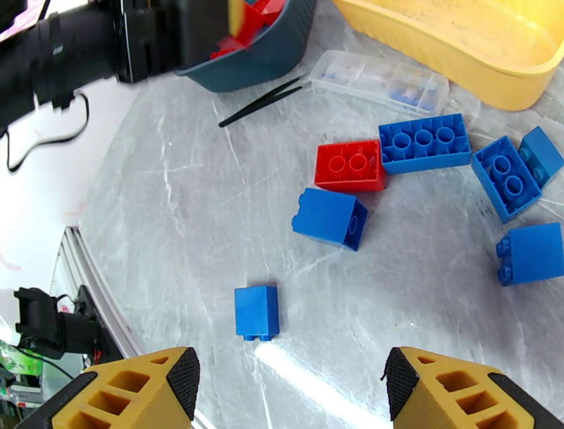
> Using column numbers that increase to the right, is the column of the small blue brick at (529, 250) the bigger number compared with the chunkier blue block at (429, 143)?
yes
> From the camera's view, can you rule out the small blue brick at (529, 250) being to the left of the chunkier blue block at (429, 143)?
yes
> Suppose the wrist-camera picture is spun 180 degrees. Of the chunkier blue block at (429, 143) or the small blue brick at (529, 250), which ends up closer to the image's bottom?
the chunkier blue block
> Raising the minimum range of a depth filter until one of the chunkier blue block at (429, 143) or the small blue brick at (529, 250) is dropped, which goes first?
the small blue brick
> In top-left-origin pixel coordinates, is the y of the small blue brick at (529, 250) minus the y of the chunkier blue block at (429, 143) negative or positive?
positive
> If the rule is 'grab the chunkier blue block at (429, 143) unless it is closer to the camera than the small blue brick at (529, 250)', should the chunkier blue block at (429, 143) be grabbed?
yes
